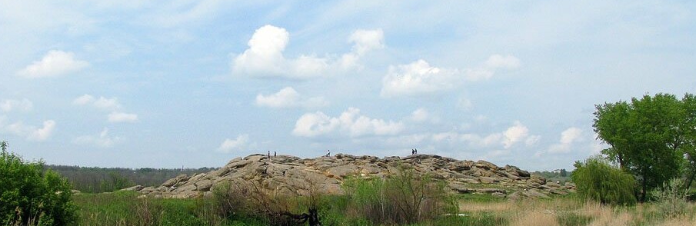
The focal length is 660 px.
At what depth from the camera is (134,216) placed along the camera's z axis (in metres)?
15.9

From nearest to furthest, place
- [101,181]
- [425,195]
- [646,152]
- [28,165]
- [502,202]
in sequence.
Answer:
[28,165] → [425,195] → [502,202] → [646,152] → [101,181]

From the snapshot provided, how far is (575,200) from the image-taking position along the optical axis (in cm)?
3320

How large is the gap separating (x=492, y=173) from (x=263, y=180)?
23.4 m

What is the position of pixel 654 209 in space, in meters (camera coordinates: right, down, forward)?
(11.62, 3.67, 25.41)

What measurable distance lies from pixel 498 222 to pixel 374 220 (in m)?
4.56

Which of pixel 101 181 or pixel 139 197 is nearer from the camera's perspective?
pixel 139 197

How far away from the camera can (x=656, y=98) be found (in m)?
44.4

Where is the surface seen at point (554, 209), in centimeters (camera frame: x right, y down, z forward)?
(855, 399, 2757)

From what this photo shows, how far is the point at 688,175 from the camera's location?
150 ft

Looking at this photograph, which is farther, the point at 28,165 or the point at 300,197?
the point at 300,197

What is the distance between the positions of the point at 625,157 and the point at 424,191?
22600 mm

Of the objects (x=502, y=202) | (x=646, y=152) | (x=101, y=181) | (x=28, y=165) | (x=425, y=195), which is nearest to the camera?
(x=28, y=165)

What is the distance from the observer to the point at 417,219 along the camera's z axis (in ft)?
79.4

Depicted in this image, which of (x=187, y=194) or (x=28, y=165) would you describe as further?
(x=187, y=194)

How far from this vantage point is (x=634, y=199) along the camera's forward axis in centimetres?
3376

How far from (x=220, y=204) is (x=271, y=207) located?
209 cm

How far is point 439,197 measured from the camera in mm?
24544

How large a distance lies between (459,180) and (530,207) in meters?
17.9

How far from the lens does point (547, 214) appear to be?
23.9 meters

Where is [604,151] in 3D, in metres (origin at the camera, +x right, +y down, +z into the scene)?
(16.58, 2.46, 43.11)

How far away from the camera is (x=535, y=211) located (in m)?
25.5

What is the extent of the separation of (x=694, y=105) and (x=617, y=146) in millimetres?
7430
